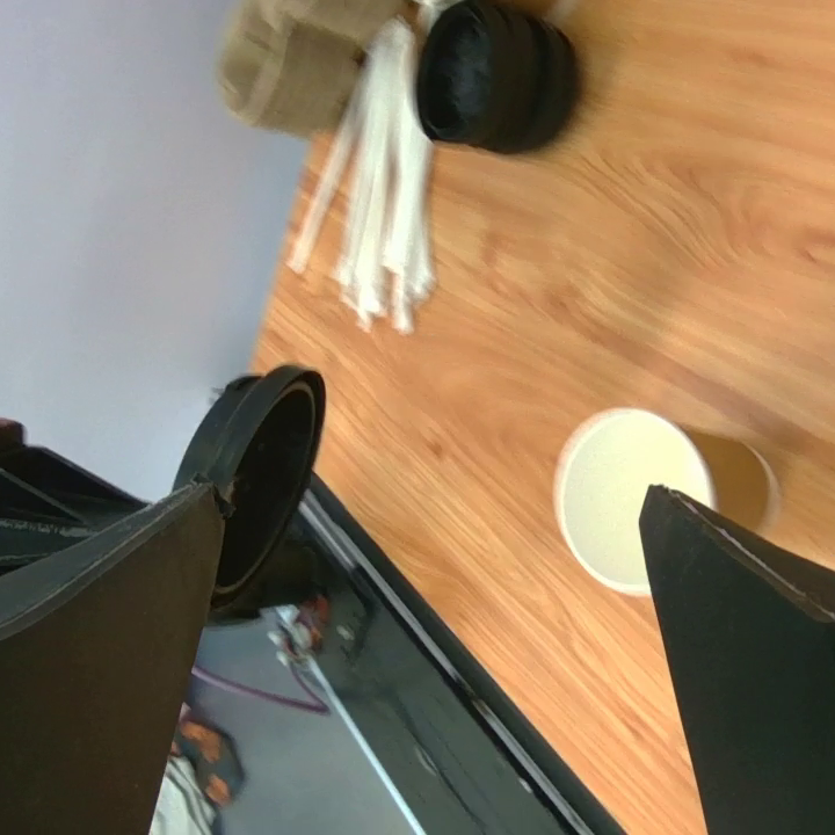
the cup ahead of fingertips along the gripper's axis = 15.1 centimeters
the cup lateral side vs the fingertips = right
